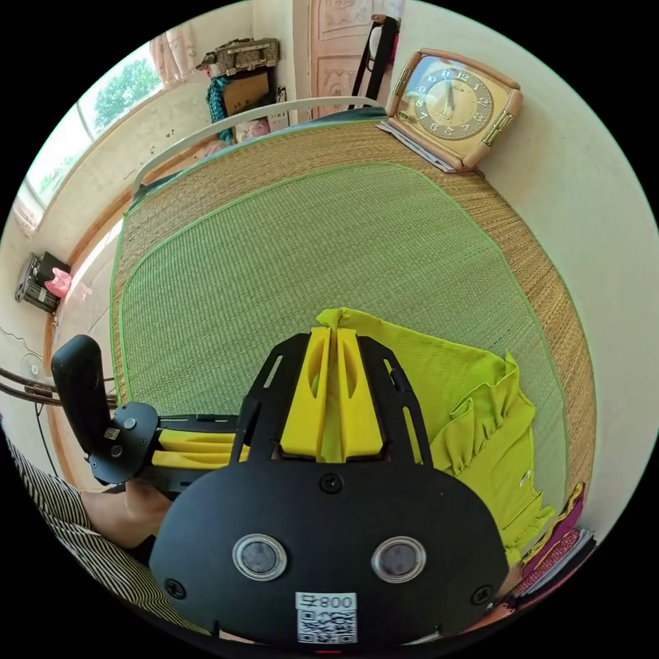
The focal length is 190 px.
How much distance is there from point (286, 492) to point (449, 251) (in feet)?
1.015

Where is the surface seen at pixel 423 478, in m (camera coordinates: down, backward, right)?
(0.042, -0.044, 0.027)

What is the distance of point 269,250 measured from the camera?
0.755 ft

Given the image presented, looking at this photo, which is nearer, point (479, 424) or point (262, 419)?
point (262, 419)

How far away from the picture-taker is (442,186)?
274mm

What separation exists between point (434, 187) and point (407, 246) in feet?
0.618

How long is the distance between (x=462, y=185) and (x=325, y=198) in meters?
0.310

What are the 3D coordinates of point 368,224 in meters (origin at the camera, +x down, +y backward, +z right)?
(-0.155, -0.242, 0.051)

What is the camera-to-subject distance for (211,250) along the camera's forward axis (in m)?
0.231

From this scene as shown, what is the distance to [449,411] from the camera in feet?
0.580

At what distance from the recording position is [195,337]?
0.663ft

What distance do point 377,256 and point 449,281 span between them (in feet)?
0.332

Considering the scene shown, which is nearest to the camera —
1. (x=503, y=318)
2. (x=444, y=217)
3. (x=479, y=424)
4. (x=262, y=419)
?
(x=262, y=419)

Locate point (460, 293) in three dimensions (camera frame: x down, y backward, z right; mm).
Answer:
(-55, -217, 170)

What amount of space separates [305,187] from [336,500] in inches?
14.45

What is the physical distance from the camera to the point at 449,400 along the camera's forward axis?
0.591ft

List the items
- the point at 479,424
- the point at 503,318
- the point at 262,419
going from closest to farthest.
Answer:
the point at 262,419, the point at 479,424, the point at 503,318

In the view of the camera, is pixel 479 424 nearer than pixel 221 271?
Yes

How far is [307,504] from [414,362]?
0.181 metres

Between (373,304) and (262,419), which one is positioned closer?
(262,419)

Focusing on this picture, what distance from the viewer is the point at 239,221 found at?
9.60 inches

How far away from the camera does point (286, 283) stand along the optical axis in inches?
8.66

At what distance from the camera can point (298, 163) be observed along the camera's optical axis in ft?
0.928
